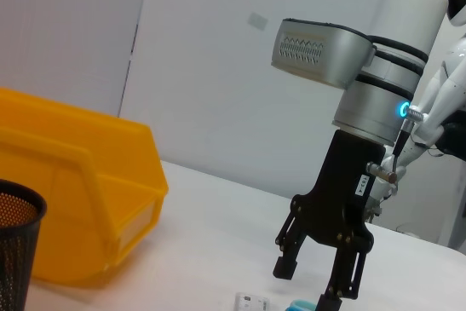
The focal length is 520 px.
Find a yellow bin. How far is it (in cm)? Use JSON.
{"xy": [77, 200], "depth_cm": 41.9}
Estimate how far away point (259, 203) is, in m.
0.769
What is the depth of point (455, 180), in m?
2.094
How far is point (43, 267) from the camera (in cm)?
43.4
